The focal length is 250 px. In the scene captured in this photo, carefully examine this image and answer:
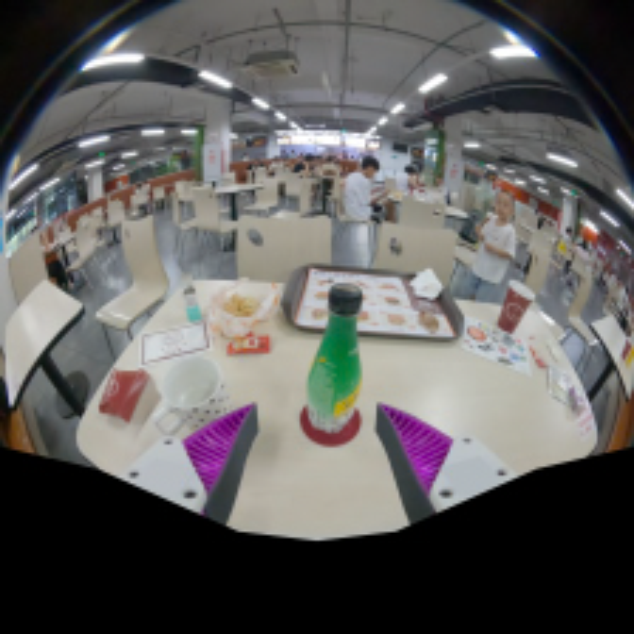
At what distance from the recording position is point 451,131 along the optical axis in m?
4.12

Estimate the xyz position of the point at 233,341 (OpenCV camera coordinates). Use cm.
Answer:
(-16.5, 4.9, 46.1)

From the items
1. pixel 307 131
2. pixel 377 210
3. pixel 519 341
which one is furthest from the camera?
pixel 307 131

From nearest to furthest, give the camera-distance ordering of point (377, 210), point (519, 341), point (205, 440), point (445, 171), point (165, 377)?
1. point (205, 440)
2. point (165, 377)
3. point (519, 341)
4. point (377, 210)
5. point (445, 171)

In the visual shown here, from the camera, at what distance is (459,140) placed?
4217 millimetres

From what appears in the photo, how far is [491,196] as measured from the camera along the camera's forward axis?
14.179ft

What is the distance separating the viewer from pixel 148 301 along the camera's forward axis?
113.8cm

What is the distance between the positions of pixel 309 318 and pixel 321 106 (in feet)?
22.46

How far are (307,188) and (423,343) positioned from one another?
8.499 ft

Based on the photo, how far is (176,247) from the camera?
9.712 ft

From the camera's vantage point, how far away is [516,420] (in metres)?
0.31

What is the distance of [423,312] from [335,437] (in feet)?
1.23

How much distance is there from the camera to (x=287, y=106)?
15.165 ft

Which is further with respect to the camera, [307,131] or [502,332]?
[307,131]

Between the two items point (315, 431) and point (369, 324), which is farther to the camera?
point (369, 324)

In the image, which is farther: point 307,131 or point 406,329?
point 307,131

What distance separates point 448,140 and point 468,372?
6.65 meters

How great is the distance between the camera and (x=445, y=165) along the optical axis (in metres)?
4.71

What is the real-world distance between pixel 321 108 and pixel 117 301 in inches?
264.22

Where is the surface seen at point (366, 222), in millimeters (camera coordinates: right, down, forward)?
(490, -954, 2372)

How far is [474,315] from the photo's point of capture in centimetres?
57.2

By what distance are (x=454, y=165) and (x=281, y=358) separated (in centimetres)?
674.1

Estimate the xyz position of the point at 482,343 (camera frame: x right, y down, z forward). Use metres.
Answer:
(0.380, 0.065, 0.478)
